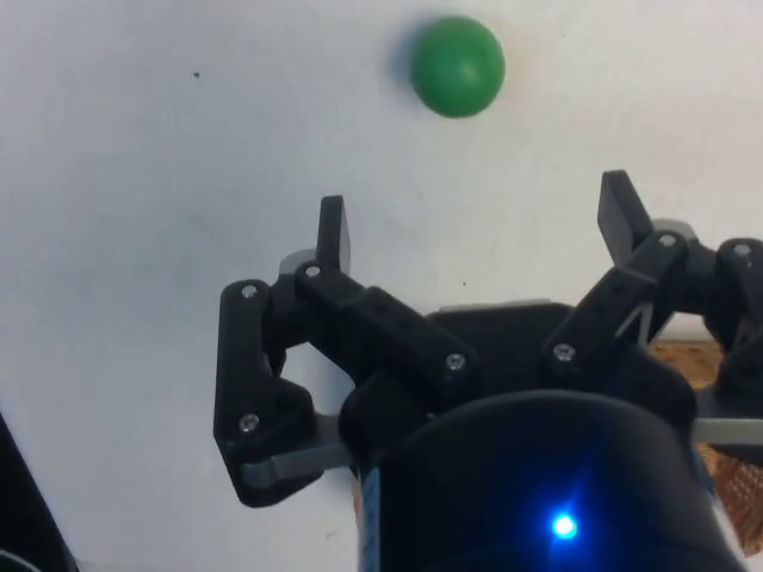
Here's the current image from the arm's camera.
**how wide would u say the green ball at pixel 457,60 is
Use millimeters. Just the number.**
40

